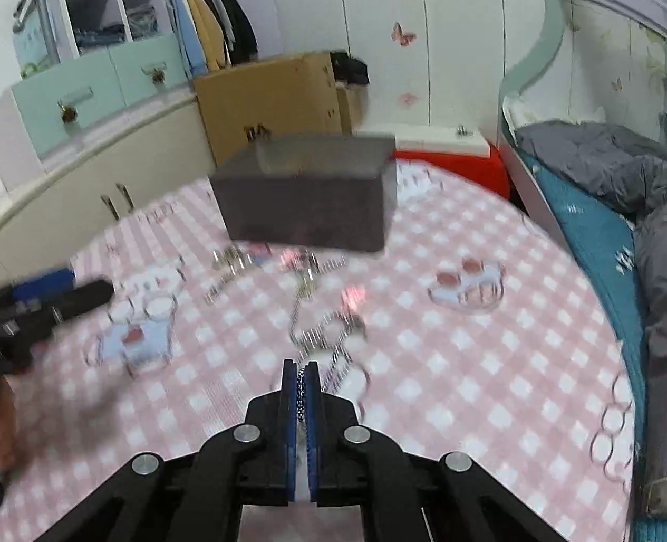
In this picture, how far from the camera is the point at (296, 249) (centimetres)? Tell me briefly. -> Roughly 27.0 centimeters from the viewpoint.
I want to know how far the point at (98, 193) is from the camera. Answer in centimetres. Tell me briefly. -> Close to 69.8 centimeters.
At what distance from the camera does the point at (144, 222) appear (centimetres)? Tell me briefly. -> It's 35.3 centimeters away.
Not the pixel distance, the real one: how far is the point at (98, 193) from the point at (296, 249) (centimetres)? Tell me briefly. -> Roughly 76.0 centimeters.
